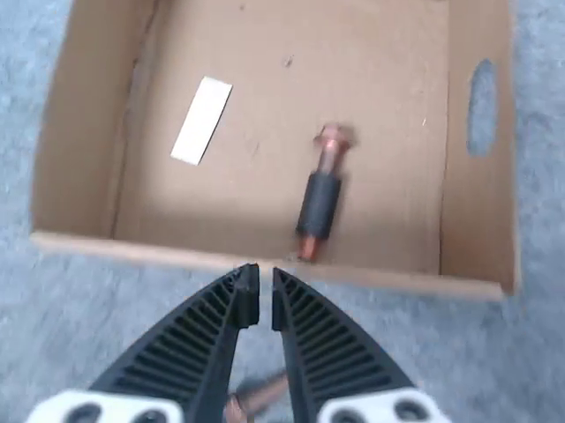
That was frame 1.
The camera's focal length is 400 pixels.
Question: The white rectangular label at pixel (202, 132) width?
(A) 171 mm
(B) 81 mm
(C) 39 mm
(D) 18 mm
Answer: D

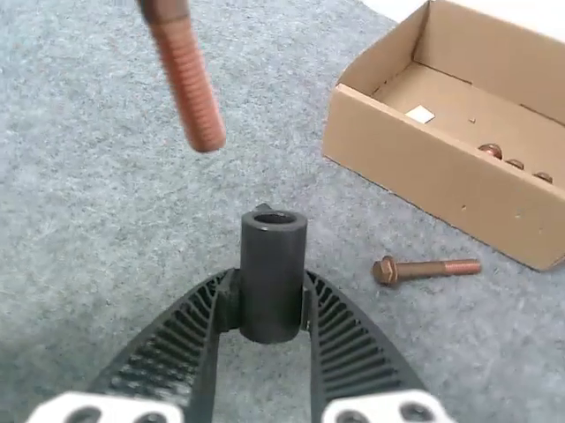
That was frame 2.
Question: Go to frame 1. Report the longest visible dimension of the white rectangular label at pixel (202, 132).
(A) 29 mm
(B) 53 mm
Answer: B

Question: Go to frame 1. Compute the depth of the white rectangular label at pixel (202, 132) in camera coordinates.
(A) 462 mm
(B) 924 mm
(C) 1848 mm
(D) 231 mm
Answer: D

